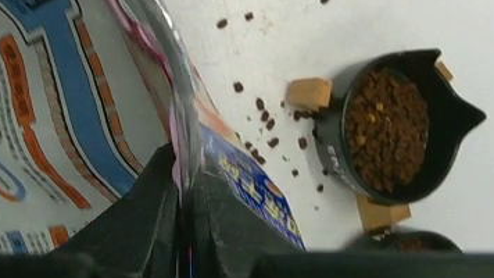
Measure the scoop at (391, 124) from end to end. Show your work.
Physical size ≈ 13.3 cm
Edge pixels: (350, 187), (440, 52)
Size in pixels = √((440 − 350)² + (187 − 52)²) = 162 px
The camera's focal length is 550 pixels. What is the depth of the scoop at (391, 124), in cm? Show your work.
Distance = focal length × physical size ÷ size in pixels = 550 × 13.3 ÷ 162 = 45.2 cm
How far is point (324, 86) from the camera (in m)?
0.43
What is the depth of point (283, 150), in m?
0.47
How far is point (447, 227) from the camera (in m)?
0.53
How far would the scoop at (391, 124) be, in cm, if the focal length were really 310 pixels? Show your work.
Distance = focal length × physical size ÷ size in pixels = 310 × 13.3 ÷ 162 = 25.5 cm
